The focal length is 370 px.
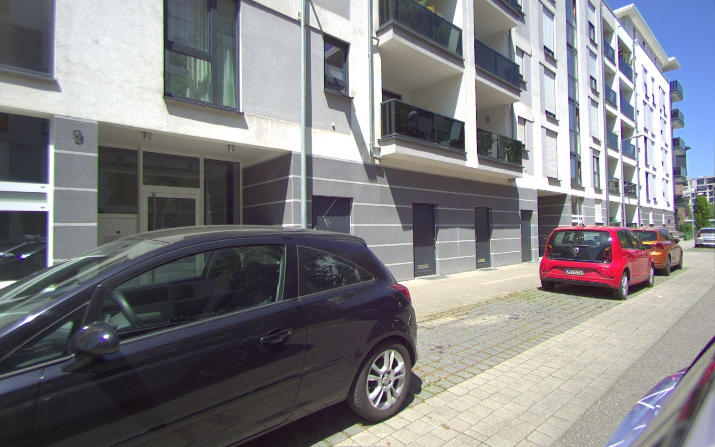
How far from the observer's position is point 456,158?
11007mm

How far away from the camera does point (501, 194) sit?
13.8 m

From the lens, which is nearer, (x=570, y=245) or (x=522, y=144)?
(x=570, y=245)

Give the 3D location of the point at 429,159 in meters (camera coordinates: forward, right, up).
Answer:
(10.51, 2.18, 1.64)

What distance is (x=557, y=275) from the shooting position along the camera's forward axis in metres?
8.14

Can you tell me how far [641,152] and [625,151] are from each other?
5.07 m

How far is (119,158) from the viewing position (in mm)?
9882

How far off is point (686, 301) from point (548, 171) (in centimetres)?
1046

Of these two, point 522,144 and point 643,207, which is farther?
point 643,207

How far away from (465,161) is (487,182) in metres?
2.43

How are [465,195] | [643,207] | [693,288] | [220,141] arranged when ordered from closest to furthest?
[220,141]
[693,288]
[465,195]
[643,207]

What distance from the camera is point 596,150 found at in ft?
70.5

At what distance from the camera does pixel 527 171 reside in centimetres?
1538

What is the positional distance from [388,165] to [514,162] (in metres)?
6.12

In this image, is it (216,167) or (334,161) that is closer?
(334,161)

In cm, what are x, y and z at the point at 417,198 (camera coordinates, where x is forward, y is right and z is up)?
(1063, 186, 56)

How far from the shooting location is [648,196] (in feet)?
95.9

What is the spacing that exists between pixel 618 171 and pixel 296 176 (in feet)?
83.7

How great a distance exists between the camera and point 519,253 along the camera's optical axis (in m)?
14.6

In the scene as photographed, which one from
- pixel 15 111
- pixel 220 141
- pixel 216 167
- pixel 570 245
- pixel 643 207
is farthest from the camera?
pixel 643 207

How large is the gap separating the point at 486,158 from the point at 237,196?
7.97 metres

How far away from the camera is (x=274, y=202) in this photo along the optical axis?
28.1 ft

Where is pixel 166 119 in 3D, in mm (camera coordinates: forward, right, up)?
(6348, -3199, 1643)
